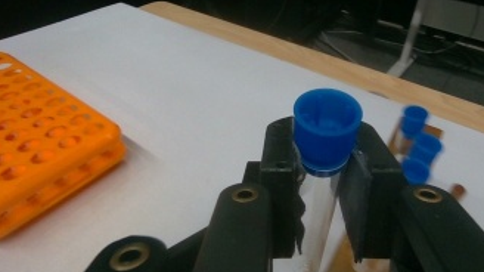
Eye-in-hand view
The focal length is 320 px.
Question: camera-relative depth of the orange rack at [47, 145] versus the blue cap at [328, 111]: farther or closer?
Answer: farther

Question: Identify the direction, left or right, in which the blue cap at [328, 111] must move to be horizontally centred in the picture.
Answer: left

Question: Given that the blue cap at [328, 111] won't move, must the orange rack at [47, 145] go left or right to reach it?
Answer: right

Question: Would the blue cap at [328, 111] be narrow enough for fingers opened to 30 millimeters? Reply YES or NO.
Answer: YES

